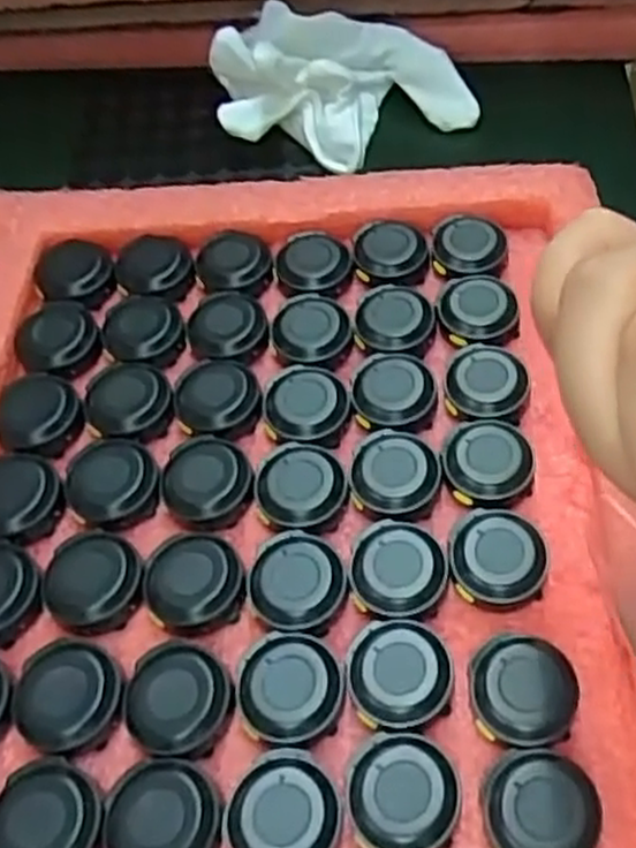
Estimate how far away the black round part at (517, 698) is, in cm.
25.0
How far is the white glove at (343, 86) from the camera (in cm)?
41.0
